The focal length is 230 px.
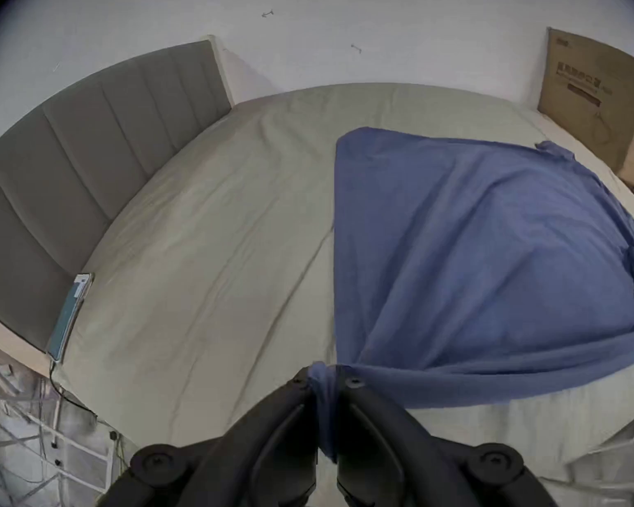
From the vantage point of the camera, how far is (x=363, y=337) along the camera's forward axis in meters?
0.164

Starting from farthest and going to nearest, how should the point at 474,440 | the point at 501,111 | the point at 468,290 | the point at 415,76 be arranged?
the point at 415,76, the point at 501,111, the point at 468,290, the point at 474,440

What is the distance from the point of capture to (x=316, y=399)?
8.4 cm

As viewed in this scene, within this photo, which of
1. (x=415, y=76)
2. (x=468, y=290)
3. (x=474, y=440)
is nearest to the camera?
(x=474, y=440)

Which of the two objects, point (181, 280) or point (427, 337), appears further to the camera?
point (181, 280)

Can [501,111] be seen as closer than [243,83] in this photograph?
Yes

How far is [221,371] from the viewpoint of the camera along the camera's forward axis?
0.163 meters

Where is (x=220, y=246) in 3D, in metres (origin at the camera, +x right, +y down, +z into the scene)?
(-0.113, -0.010, 0.260)

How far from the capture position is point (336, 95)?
2.205 feet

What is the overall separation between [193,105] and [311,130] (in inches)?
20.71

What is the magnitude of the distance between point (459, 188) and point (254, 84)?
1.037m

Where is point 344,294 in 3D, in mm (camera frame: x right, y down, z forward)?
(22, 34, 190)

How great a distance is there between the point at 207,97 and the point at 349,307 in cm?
94.4

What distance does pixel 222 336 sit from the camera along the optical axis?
184mm

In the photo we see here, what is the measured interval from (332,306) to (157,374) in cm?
17.8

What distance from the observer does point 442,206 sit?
9.37 inches

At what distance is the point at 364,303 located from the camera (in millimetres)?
182

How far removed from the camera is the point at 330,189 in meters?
0.295

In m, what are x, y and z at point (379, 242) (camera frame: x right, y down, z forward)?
(0.060, -0.011, 0.221)

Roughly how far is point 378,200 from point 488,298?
0.160 metres

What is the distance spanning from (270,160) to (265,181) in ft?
0.222

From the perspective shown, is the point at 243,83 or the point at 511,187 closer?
the point at 511,187

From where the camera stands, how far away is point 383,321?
0.547 ft
